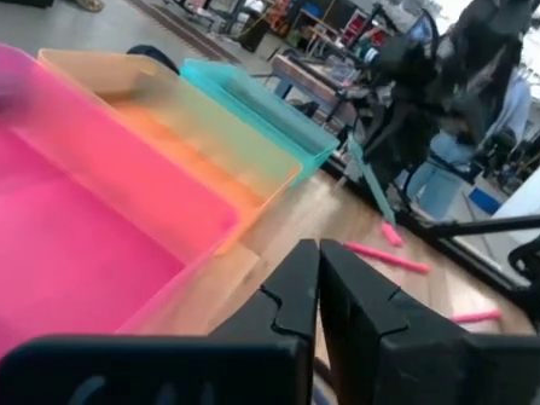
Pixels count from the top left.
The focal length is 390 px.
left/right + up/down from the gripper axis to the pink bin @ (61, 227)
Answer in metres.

0.181 m to the left, 0.070 m down

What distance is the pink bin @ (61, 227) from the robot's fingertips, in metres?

~0.257 m

